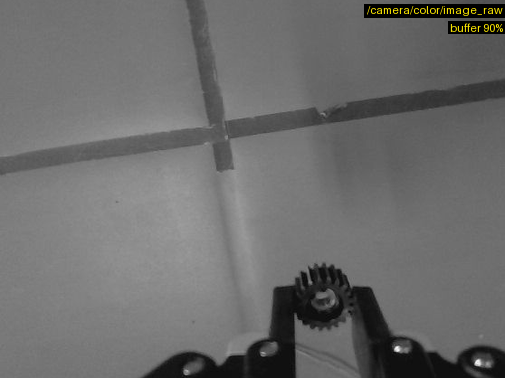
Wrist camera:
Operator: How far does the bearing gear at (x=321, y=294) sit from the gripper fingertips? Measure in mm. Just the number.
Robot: 14
